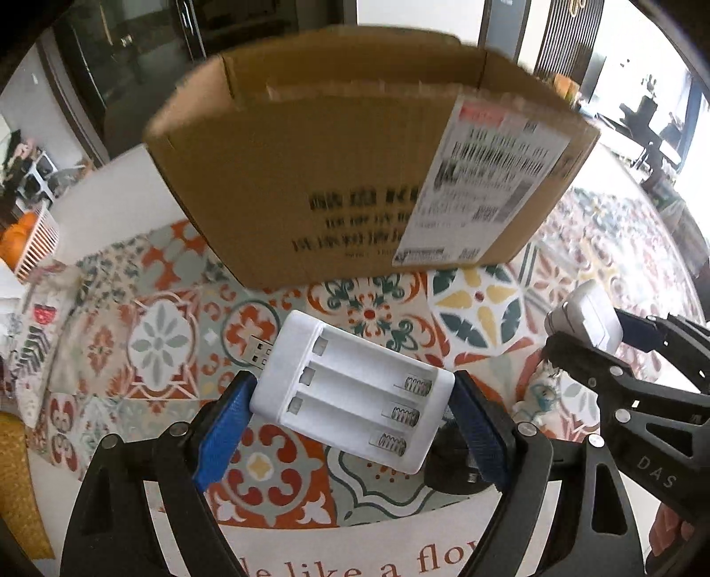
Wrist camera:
From where the picture was taken, the open cardboard box at x=364, y=164 is about 10.9 centimeters away.
How much farther the spot at x=256, y=428 is than the white battery charger at x=355, y=394 from the camera: 6.0 centimeters.
Of the spot at x=167, y=369 and the spot at x=161, y=271, the one with the larger depth is the spot at x=161, y=271.
Of the spot at x=296, y=402 and the spot at x=156, y=339, the more distant from the viewpoint is the spot at x=156, y=339.
The range from the camera to the spot at x=408, y=363 is 11.2 centimeters.
The estimated depth of the spot at x=467, y=493 from the camera is 12.9 centimeters.
